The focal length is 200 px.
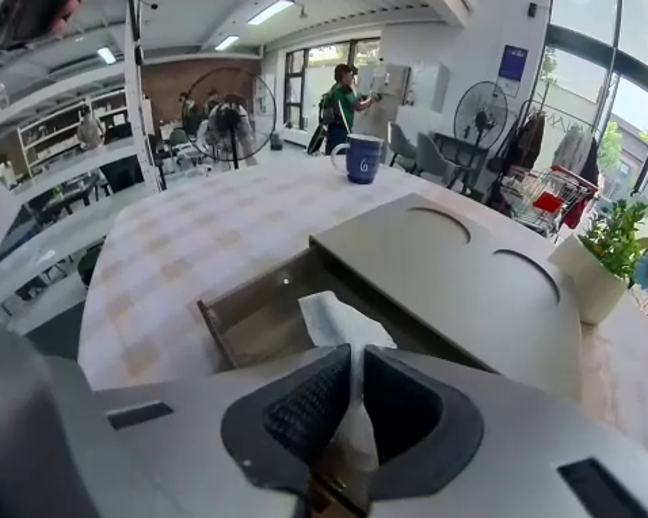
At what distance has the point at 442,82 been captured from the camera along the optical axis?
73.30 inches

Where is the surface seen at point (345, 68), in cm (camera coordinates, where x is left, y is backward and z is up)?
(-16.5, -187.8, 225.7)

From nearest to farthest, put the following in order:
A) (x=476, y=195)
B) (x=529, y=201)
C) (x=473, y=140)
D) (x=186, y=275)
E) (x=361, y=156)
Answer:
(x=186, y=275)
(x=361, y=156)
(x=529, y=201)
(x=473, y=140)
(x=476, y=195)

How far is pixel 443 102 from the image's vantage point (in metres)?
2.092

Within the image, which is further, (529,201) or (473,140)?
(473,140)

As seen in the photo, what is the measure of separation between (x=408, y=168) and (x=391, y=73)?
1.764 metres

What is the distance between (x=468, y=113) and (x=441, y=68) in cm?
69.1

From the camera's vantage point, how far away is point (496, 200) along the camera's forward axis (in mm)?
2030

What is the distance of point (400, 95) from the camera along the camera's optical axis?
220.9 centimetres

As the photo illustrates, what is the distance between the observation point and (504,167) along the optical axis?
1.790m

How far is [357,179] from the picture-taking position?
0.416 meters

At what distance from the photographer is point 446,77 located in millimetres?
1845

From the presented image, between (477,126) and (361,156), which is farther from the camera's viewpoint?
(477,126)

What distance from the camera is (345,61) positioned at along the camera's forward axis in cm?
321.9

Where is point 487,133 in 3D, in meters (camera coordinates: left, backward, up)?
(-1.804, -1.632, 1.433)

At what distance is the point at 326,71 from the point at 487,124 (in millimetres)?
4042

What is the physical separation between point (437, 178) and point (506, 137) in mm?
1667
